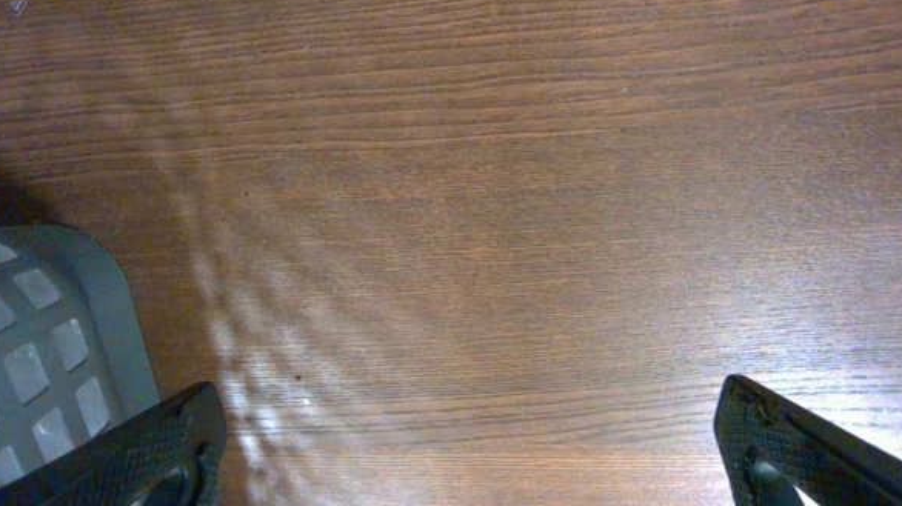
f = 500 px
<question>What's the lateral misalignment of the grey basket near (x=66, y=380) relative to the jaws? No need to be exact. Tell me briefly.</question>
<answer>Best guess: 18 cm left.</answer>
<question>What's the z-distance of the grey basket from the camera? No need to be exact. Answer in a sentence.</question>
<answer>It's 22 cm away.</answer>
